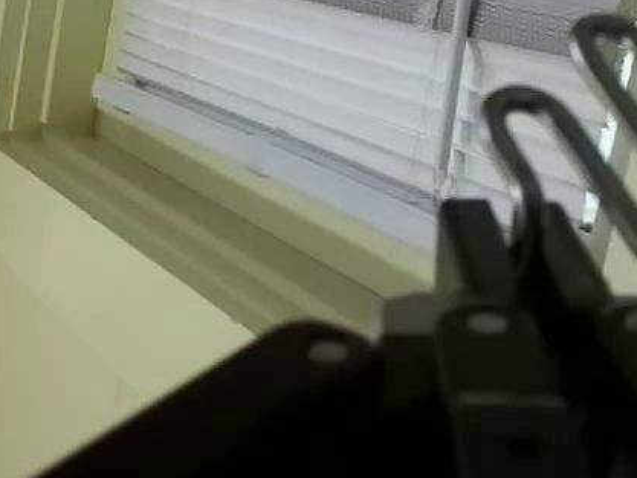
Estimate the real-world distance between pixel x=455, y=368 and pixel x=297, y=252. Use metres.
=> 0.879 meters
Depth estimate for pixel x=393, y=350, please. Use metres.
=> 0.131 meters
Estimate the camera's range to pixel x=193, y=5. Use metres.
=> 1.082 meters
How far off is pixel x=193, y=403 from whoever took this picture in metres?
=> 0.111 meters
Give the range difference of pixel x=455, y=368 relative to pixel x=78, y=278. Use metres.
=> -0.963 meters
